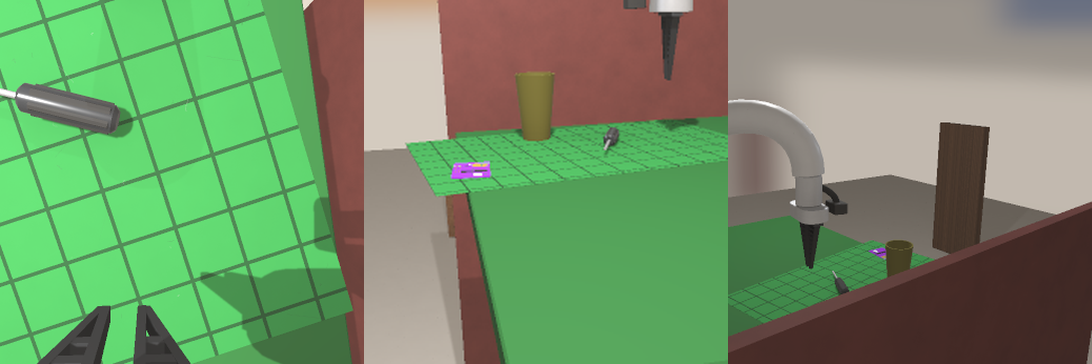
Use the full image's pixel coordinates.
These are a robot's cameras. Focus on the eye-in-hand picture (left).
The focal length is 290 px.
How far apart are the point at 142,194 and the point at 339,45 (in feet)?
2.038

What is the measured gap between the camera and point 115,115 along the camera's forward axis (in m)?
0.191

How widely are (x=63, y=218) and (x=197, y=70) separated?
148mm

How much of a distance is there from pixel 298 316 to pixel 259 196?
9.8cm

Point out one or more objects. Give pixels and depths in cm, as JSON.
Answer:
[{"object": "screwdriver", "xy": [54, 104], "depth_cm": 18.4}]

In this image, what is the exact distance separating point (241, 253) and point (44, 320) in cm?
15.8

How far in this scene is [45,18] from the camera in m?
0.202

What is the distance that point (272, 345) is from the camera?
0.231 meters

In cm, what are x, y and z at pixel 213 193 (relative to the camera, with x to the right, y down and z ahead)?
(2.4, 0.8, 22.1)

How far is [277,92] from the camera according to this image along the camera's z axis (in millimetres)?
225

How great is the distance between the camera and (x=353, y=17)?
59.1cm

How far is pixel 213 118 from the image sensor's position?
21.9 cm

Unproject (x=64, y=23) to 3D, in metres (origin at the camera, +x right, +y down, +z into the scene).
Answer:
(-0.085, -0.115, 0.203)

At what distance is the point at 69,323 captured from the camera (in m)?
0.210

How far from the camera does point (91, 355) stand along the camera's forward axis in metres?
0.082
